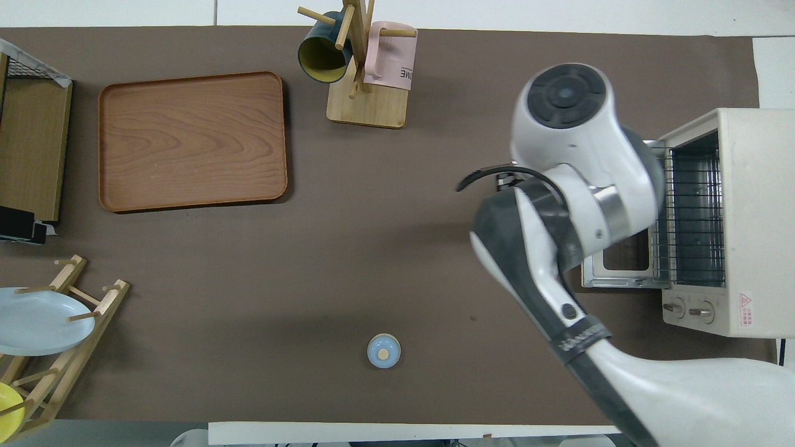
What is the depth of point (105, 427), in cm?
156.8
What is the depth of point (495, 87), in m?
0.880
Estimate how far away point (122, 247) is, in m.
0.843
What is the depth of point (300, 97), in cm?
87.8
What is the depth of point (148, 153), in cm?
85.4
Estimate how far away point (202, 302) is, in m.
0.833
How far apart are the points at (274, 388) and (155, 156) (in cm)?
51.8
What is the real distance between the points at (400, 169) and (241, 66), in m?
0.393
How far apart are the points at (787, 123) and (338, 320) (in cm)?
82.1
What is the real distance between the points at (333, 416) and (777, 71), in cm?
114.5
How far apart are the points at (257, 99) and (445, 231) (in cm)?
46.9
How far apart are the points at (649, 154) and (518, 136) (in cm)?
12.0
